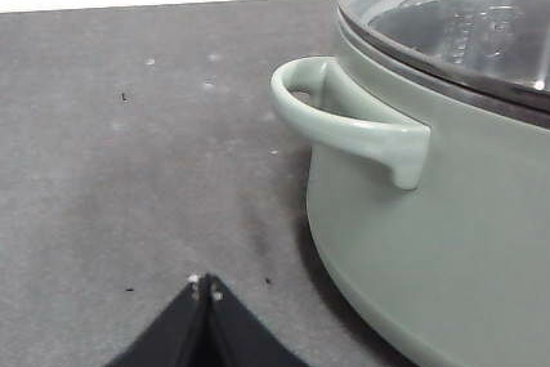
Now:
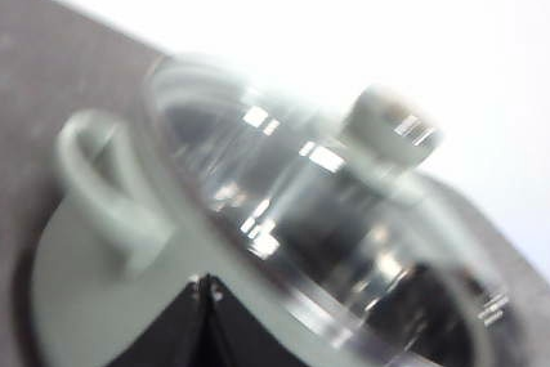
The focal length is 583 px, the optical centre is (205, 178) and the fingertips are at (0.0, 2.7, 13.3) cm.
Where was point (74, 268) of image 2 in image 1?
[345, 210]
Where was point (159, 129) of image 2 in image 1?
[371, 37]
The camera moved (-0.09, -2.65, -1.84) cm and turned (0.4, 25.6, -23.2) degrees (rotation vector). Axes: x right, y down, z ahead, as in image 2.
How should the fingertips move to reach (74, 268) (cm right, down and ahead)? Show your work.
Match in image 1: (345, 210)
Lens distortion: small
Without the rotation = (345, 210) rotated by (-0.4, -25.6, 23.2) degrees = (62, 214)
Disparity in y = 214 − 268 = -54 px
Pixels from centre = 214 − 178 = 36 px
Depth = (focal length × move down − pixels from centre × move ahead) / disparity = (583 × (-2.65) − 36 × (-1.84)) / (-54) = (-1544.95 − (-66.24)) / (-54) = -1478.71 / (-54) = 27.4 cm
Right of the camera = (x − centre x) × depth / focal length = (74 − 205) × 27.4 / 583 = -6.2 cm
Down from the camera = (y − centre y) × depth / focal length = (268 − 178) × 27.4 / 583 = 4.2 cm
From the fingertips = (right, down, depth) − fingertips = (-6.2, 4.2, 27.4) − (0.0, 2.7, 13.3) = (-6.2, 1.5, 14.1) cm
If I closed now, would that point be between the fingertips? no
